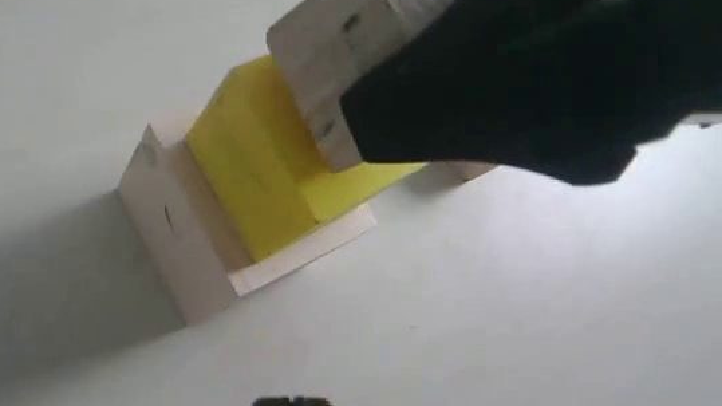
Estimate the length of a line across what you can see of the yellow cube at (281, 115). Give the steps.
Actual span ≈ 5.9 cm
Endpoints: (251, 62), (338, 214)
Span in the image = √((338 − 251)² + (214 − 62)²) = 175 px
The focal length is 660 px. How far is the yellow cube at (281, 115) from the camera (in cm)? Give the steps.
Depth = focal length × actual span / span in the image = 660 × 5.9 / 175 = 22.3 cm
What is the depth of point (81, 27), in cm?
35.2
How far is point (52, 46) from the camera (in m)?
0.343
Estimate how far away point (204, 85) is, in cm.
37.5
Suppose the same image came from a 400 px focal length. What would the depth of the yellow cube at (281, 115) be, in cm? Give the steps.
Depth = focal length × actual span / span in the image = 400 × 5.9 / 175 = 13.5 cm
